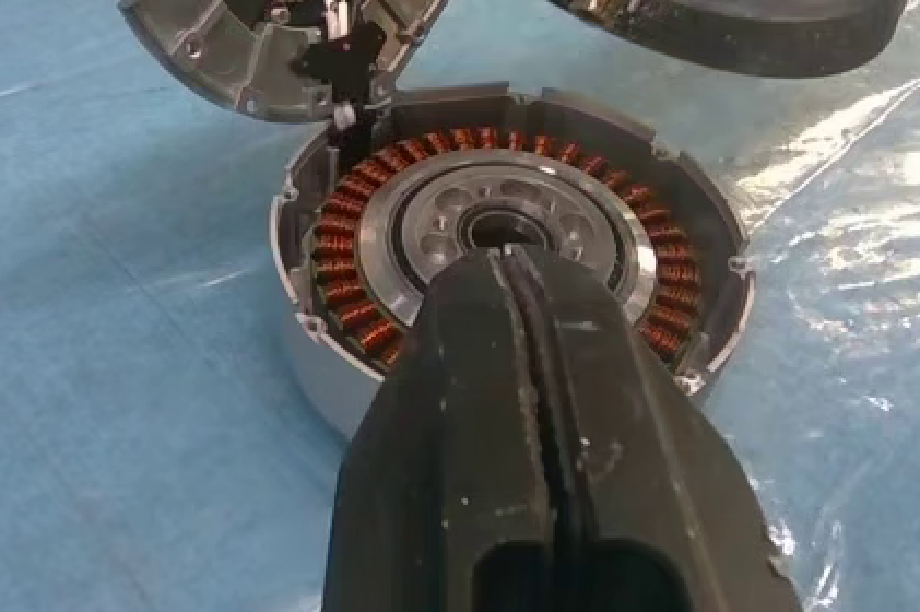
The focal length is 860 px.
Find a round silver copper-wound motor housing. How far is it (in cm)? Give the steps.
Pixel: (475, 169)
Endpoints: (280, 276), (738, 221)
Size in pixels = sqrt((738 - 280)^2 + (276 - 221)^2) = 461 px
Actual size: about 9.5 cm
Depth = focal length * actual size / size in pixels = 860 * 9.5 / 461 = 17.7 cm
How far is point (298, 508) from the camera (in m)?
0.161
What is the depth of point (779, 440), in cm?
18.4
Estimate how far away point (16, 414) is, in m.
0.168
